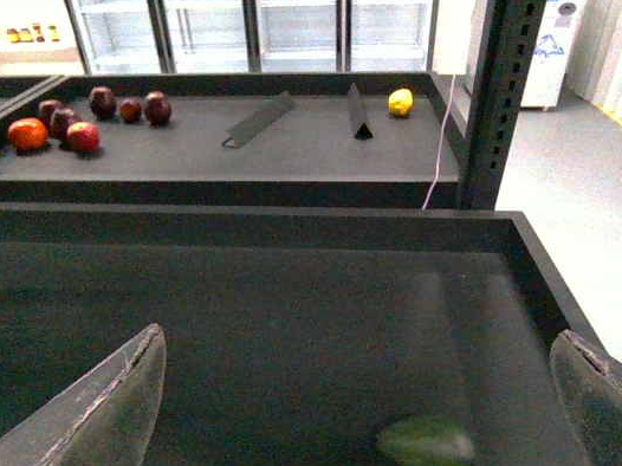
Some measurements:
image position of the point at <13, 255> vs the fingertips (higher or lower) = Higher
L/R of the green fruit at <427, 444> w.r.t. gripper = Right
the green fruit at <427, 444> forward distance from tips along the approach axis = 22.1 cm
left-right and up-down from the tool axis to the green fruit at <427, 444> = Right 9.7 cm, then down 33.3 cm
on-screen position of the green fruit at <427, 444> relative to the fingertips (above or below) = Below
